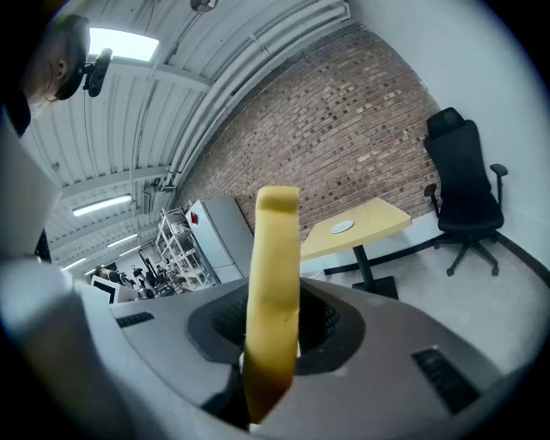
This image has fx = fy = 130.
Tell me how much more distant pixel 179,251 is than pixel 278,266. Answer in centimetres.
271 cm
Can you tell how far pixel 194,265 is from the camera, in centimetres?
257 cm
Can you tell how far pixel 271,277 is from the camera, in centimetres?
7 cm
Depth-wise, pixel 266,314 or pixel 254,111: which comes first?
pixel 266,314
